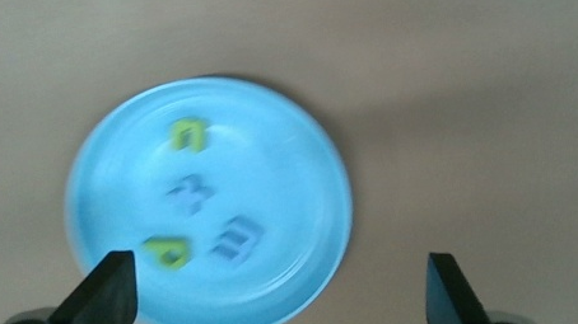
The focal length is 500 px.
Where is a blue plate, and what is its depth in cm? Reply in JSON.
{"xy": [210, 177], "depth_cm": 36.7}
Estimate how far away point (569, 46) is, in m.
0.366
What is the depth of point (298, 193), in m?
0.371
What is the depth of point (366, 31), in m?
0.358
